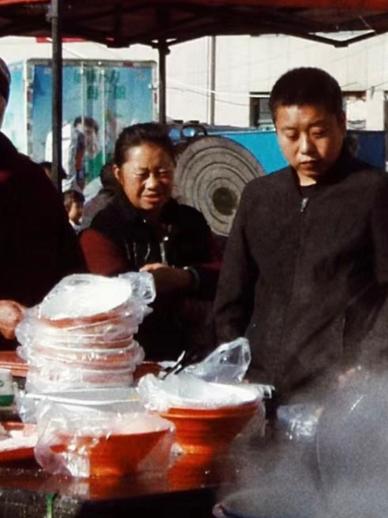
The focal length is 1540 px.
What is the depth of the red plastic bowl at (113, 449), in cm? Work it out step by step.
Edges: (37, 457), (170, 447)
Actual size ≈ 25.9 cm
Size in the image = √((170 − 37)² + (457 − 447)²) = 133 px
Distance = focal length × actual size ÷ size in the image = 1540 × 25.9 ÷ 133 = 299.9 cm
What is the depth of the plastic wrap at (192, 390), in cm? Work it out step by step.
Edges: (140, 394), (258, 387)
Actual size ≈ 25.4 cm
Size in the image = √((258 − 140)² + (394 − 387)²) = 118 px
Distance = focal length × actual size ÷ size in the image = 1540 × 25.4 ÷ 118 = 331.5 cm
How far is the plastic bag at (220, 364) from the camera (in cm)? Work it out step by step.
Edges: (189, 375), (245, 338)
Actual size ≈ 15.4 cm
Size in the image = √((245 − 189)² + (375 − 338)²) = 67 px
Distance = focal length × actual size ÷ size in the image = 1540 × 15.4 ÷ 67 = 354.0 cm
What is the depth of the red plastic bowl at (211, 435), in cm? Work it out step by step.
Edges: (161, 415), (260, 407)
Actual size ≈ 20.9 cm
Size in the image = √((260 − 161)² + (415 − 407)²) = 99 px
Distance = focal length × actual size ÷ size in the image = 1540 × 20.9 ÷ 99 = 325.1 cm
